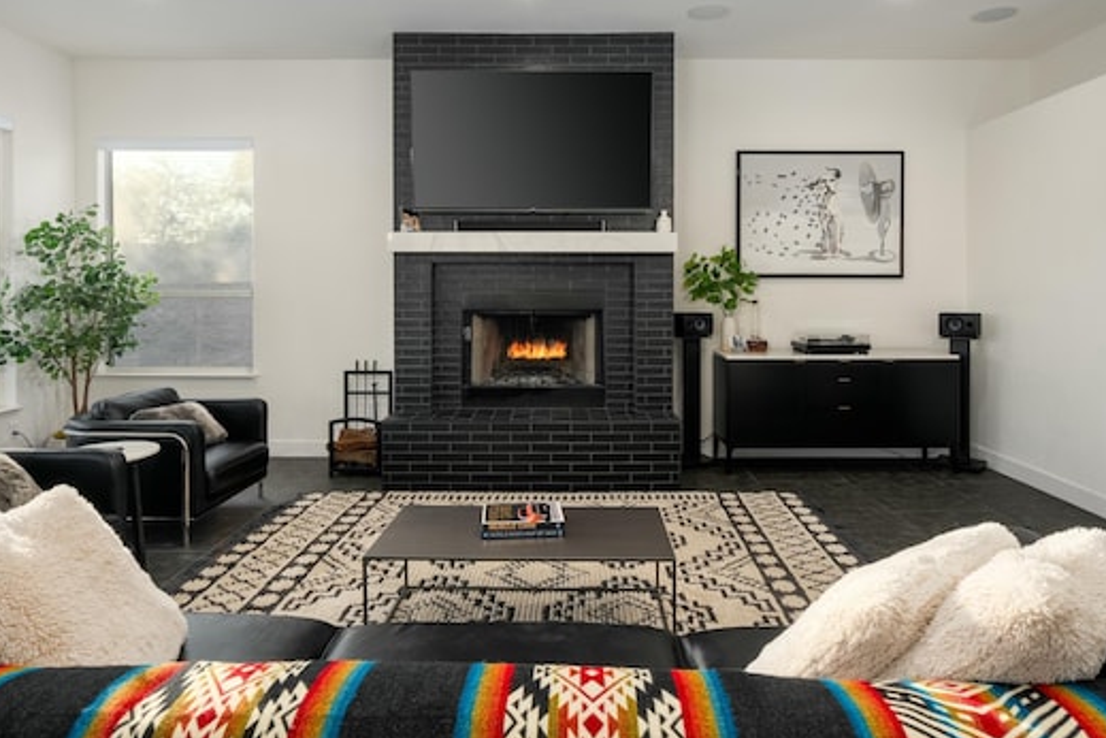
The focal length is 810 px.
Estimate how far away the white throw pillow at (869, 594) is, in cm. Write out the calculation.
Endpoints: (747, 669), (1019, 543)
Physical span ≈ 43.4 cm
Span in the image = √((1019 - 747)² + (669 - 543)²) = 300 px
Depth = focal length × physical span / span in the image = 810 × 43.4 / 300 = 117.2 cm
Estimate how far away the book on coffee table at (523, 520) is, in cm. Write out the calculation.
Endpoints: (480, 521), (565, 520)
Physical span ≈ 29.0 cm
Span in the image = √((565 - 480)² + (521 - 520)²) = 85 px
Depth = focal length × physical span / span in the image = 810 × 29.0 / 85 = 276.4 cm
